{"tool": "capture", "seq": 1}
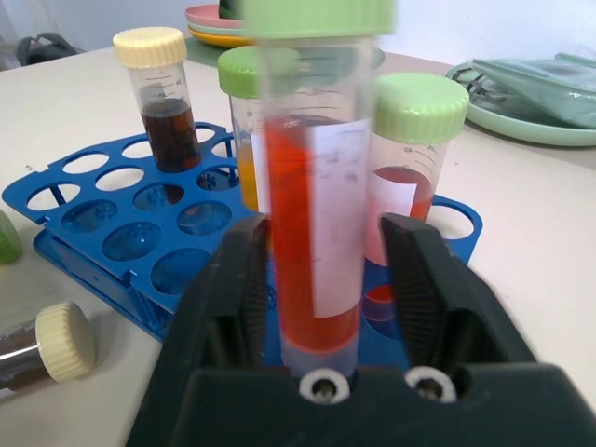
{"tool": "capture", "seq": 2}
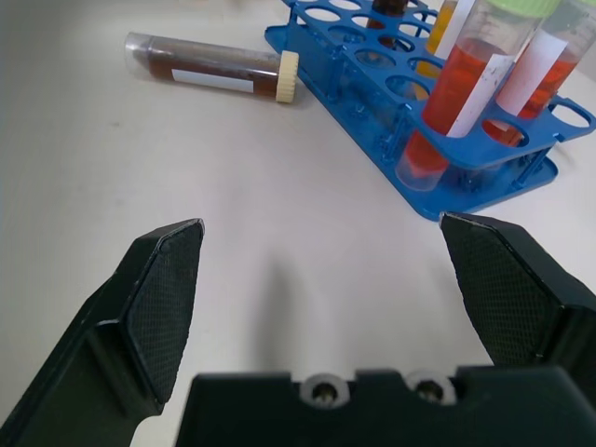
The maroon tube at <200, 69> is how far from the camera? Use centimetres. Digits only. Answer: 24.0
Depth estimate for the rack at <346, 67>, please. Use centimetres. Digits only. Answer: 25.3
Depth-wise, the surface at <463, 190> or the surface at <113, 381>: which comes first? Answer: surface at <113, 381>
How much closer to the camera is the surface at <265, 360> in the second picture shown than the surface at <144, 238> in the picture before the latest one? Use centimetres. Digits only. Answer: 4.1
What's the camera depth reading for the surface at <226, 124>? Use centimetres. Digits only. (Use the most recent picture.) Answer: 23.6
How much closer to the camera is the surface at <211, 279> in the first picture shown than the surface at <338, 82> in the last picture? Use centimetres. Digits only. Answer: 18.0
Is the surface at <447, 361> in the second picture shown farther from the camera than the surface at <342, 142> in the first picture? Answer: Yes
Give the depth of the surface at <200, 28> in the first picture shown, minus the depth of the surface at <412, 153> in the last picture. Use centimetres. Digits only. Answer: 31.2
